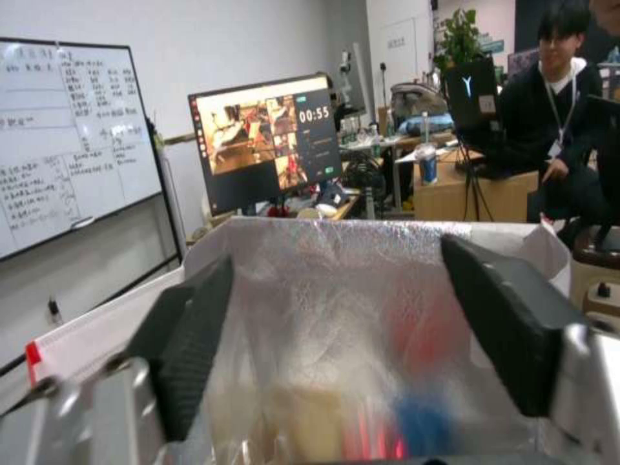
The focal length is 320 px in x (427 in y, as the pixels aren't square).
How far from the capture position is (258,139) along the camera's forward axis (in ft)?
4.205

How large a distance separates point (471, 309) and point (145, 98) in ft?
9.826

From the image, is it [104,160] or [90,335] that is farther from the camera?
[104,160]

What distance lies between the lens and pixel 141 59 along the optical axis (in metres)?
2.573

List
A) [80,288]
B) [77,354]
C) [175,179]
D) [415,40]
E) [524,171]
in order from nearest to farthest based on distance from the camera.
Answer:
[77,354]
[524,171]
[80,288]
[175,179]
[415,40]

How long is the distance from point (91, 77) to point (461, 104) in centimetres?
232.1

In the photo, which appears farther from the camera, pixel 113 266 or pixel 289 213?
pixel 113 266

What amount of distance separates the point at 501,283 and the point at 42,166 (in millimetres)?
2442

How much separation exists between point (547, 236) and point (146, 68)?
3031 millimetres

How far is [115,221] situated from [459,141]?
2480mm

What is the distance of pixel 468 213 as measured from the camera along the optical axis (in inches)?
55.83

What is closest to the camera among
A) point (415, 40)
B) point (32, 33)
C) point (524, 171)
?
point (524, 171)

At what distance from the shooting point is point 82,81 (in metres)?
2.071

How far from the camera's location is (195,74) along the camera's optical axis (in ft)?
10.119

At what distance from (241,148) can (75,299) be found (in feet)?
5.848

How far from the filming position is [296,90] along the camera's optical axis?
4.336 ft

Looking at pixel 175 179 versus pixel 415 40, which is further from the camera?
pixel 415 40

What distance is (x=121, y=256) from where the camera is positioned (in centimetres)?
252.5

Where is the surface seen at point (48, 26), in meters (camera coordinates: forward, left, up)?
(2.003, 1.672, 1.006)

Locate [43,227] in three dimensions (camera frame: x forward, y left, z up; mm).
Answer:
(1868, 1592, 34)

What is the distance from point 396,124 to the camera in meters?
2.499

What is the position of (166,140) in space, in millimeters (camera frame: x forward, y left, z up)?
(2636, 1198, 597)

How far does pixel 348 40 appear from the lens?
5598mm
